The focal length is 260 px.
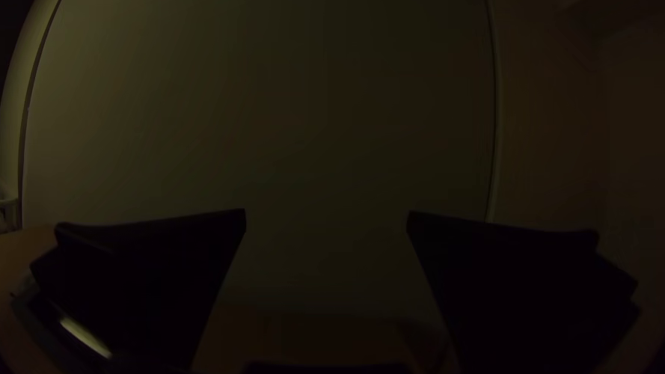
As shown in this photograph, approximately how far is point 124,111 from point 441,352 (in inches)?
49.67

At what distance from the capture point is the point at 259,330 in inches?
18.97

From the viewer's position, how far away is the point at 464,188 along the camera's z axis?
2.107 ft

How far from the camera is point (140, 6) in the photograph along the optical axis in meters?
0.504

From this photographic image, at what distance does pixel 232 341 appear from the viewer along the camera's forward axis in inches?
16.50

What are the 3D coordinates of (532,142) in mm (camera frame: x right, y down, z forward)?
(622, -112, 610)

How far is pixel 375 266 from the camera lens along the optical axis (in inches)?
25.05

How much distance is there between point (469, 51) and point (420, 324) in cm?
82.2

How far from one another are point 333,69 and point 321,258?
18.15 inches

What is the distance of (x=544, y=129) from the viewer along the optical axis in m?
0.600

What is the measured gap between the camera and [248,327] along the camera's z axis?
48.1 centimetres

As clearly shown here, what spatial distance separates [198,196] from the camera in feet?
1.917

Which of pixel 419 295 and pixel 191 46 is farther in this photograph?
pixel 419 295

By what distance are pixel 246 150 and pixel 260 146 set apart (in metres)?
0.037

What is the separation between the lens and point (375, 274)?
0.638 m

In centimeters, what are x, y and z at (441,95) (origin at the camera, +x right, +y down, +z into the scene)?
(29.1, -23.4, 60.4)

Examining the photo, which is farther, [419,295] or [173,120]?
[419,295]

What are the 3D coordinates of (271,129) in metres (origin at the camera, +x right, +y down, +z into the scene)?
(-0.144, -0.132, 0.581)

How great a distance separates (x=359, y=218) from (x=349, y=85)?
32.0 cm

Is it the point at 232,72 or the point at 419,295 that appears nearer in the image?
the point at 232,72

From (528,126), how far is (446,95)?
31.0cm
